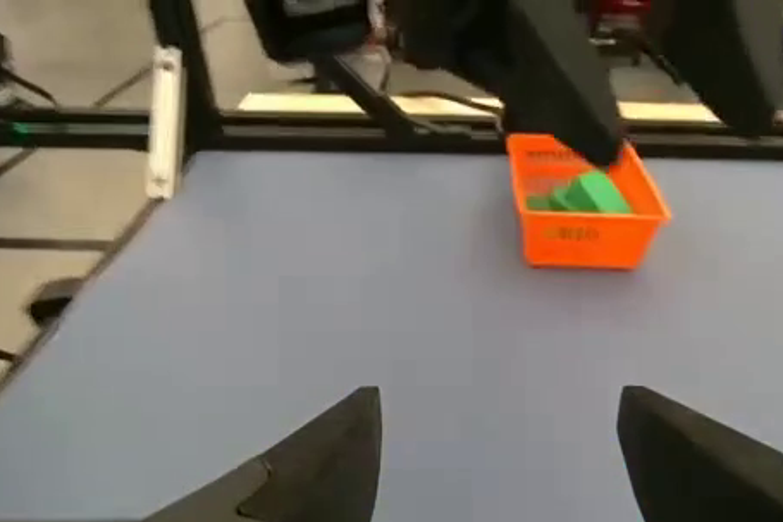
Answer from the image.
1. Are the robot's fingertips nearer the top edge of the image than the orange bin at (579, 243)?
No.
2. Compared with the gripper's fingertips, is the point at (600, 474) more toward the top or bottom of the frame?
Bottom.
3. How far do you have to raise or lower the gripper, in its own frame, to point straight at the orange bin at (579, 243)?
Down 1.9 inches.
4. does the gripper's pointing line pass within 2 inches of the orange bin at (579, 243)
No.
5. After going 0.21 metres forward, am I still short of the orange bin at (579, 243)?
Yes.
